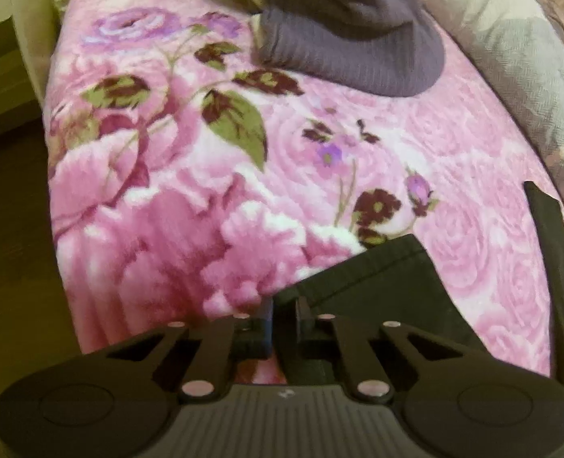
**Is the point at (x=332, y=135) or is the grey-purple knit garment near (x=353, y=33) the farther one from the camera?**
the grey-purple knit garment near (x=353, y=33)

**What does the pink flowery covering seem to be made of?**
Soft fabric

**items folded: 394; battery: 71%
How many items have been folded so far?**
394 items

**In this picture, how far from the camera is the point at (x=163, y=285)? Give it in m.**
0.153 m

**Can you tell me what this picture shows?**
A black gripper is over a pink floral covering, with a piece of black cloth between its jaws and a grey-purple ribbed item lying further back.

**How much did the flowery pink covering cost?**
I can't tell its price from the photo.

